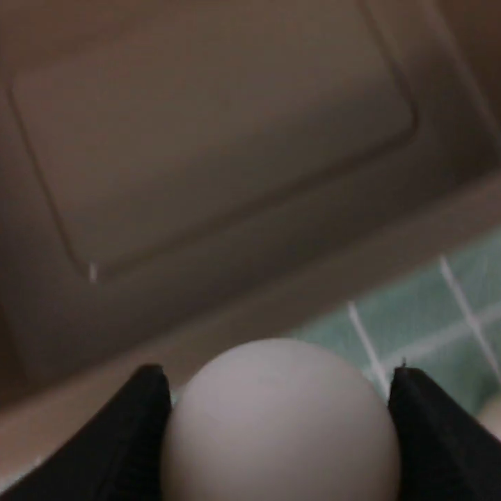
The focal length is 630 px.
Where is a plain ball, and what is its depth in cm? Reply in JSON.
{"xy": [280, 433], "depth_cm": 8.8}
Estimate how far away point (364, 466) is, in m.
0.089
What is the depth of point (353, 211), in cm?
27.9
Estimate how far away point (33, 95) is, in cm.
27.5
